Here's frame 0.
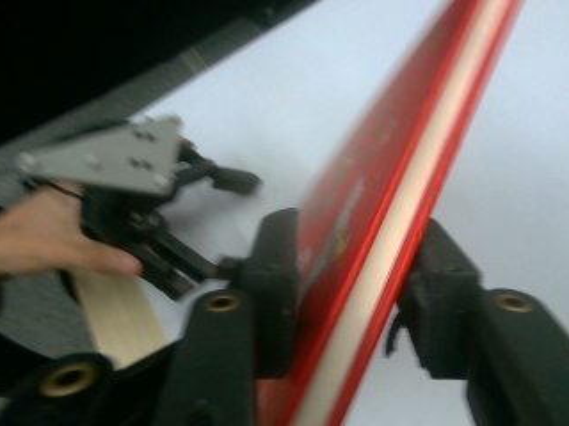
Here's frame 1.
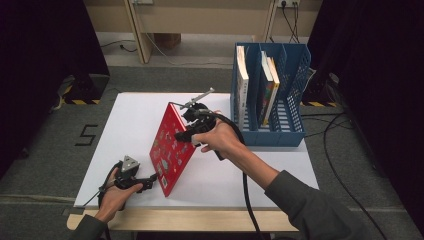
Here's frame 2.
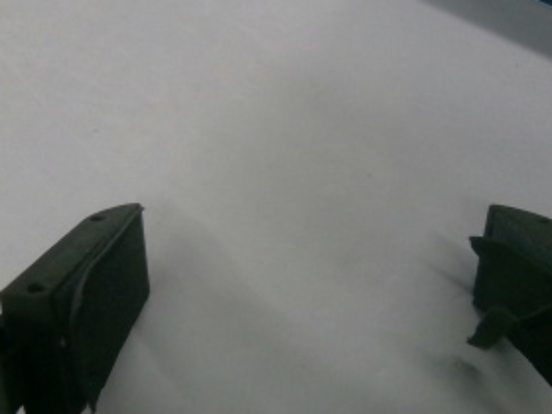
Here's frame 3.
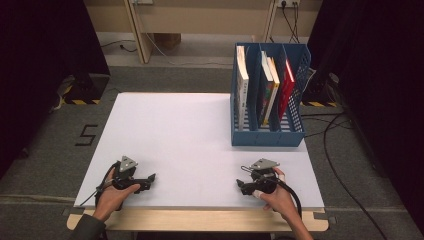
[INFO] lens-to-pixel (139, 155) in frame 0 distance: 22.7 cm.
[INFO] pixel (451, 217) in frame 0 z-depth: 29.8 cm.
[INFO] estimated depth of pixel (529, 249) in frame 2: 7.5 cm.
